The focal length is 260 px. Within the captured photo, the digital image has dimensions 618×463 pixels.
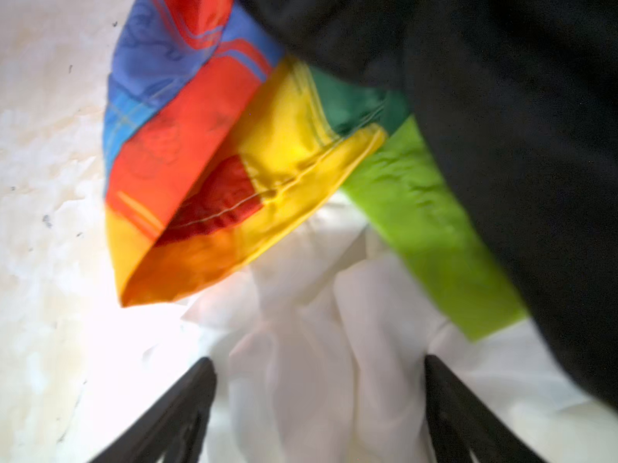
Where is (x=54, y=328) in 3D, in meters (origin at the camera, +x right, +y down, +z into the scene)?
(-0.165, 0.059, 0.177)

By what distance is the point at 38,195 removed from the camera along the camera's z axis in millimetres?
197

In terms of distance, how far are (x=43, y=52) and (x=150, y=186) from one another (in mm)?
258

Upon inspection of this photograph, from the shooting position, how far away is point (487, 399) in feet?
0.281

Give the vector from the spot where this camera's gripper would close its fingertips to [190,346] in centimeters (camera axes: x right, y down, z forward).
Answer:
(-7.0, 1.2, 5.6)

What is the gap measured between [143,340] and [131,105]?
131 millimetres

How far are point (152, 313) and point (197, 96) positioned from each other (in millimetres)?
131

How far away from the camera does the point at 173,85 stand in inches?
3.24

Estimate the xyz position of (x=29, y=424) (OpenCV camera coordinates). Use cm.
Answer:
(-17.2, 11.2, 17.0)

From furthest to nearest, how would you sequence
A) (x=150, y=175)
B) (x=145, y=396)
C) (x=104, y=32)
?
(x=104, y=32) → (x=145, y=396) → (x=150, y=175)

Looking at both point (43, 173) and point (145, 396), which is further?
point (43, 173)

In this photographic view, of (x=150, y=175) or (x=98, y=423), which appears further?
(x=98, y=423)

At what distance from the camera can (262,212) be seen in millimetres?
87

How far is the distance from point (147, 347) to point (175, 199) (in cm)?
12.5

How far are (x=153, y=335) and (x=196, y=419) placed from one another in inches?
3.62

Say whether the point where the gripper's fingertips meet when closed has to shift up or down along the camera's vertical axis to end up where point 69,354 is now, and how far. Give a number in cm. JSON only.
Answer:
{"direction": "down", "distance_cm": 2.3}

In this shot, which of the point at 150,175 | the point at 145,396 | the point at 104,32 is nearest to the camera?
the point at 150,175

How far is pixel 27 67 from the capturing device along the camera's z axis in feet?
0.725

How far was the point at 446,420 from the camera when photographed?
0.077m

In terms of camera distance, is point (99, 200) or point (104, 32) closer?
point (99, 200)

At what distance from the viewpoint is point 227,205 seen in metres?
0.088

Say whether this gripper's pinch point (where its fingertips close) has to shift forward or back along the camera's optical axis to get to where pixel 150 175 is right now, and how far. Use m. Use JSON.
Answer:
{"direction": "back", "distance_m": 0.020}

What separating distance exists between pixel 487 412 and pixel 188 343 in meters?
0.143

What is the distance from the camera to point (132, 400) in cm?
15.5

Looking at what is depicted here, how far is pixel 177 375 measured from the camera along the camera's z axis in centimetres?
15.0

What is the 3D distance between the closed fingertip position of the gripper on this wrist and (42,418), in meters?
0.191

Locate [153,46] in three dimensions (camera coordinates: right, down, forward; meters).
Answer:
(-0.054, -0.061, 0.091)
